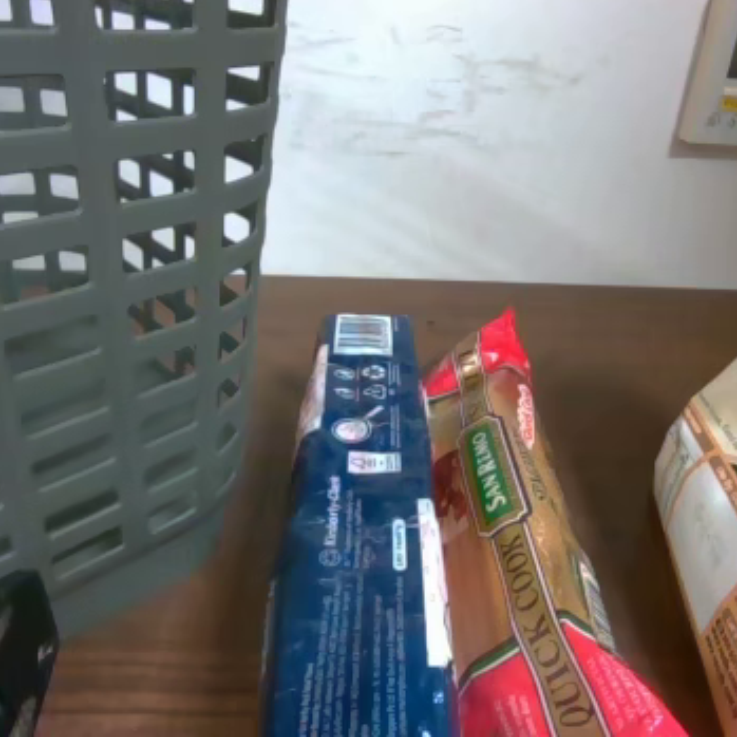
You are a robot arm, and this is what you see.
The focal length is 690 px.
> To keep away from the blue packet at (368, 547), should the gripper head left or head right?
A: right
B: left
A
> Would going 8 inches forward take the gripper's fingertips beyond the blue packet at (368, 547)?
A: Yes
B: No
A
